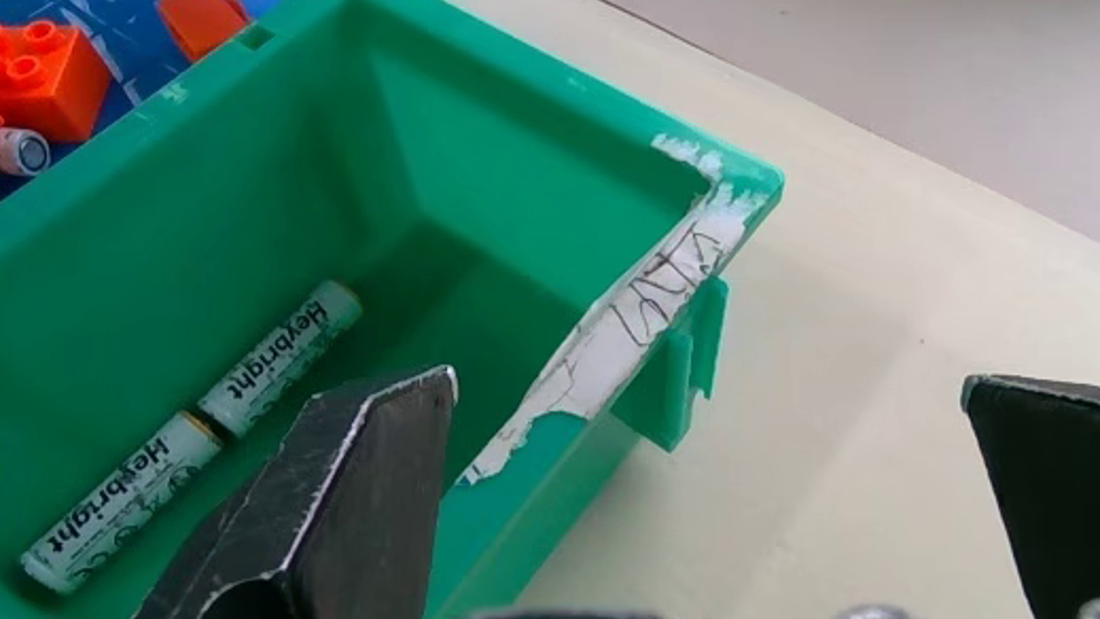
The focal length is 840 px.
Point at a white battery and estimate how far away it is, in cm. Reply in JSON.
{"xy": [117, 509], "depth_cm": 19.6}
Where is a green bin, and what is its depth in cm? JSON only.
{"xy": [433, 174], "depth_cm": 22.9}
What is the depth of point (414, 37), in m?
0.19
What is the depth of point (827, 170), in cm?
26.2
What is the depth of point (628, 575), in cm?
19.5
